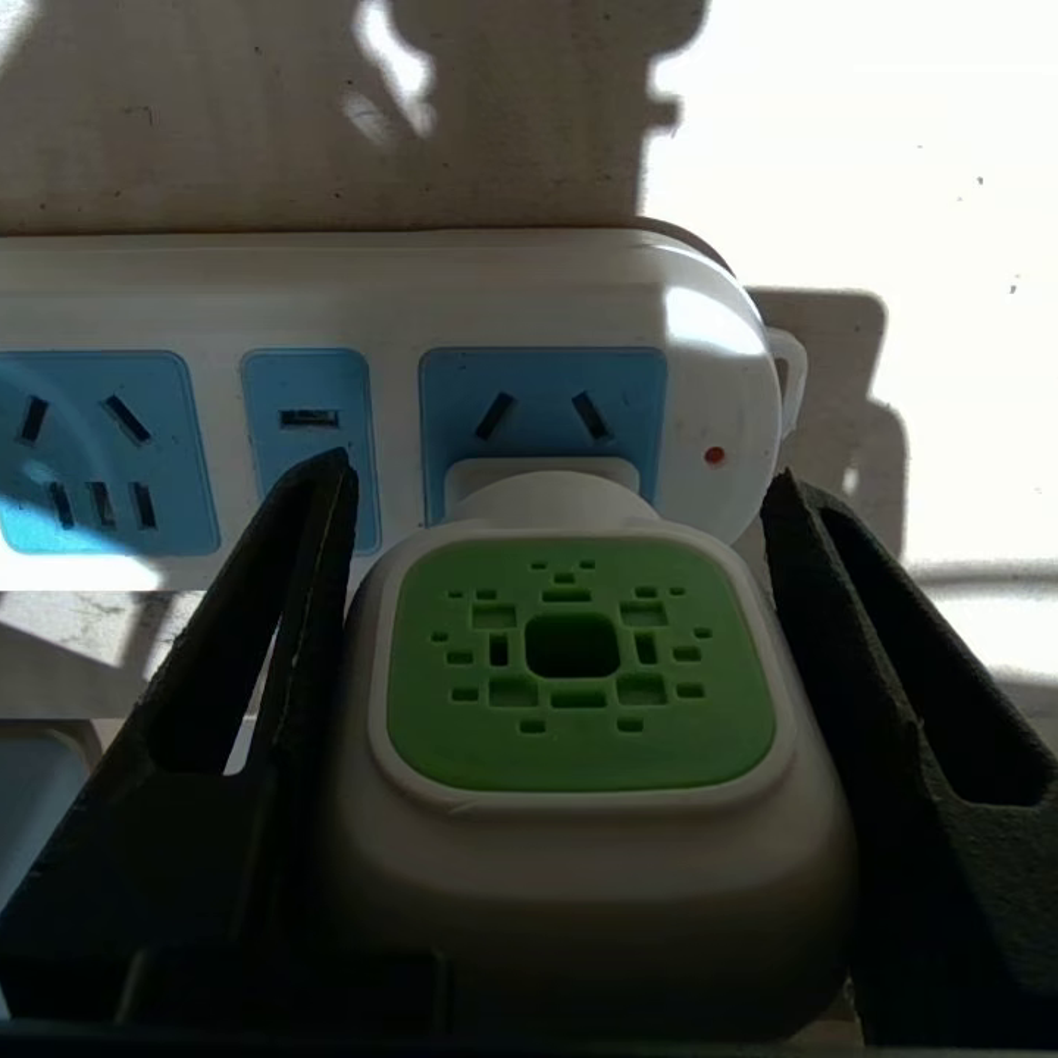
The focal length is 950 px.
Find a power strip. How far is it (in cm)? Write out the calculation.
Pixel: (96, 379)
Endpoints: (190, 237), (193, 587)
Size in pixels = √((193 − 190)² + (587 − 237)²) = 350 px
True size ≈ 6.0 cm
Distance from the camera = focal length × true size ÷ size in pixels = 950 × 6.0 ÷ 350 = 16.3 cm
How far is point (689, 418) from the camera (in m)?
0.145
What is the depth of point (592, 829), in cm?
7.5
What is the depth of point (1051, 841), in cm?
7.1
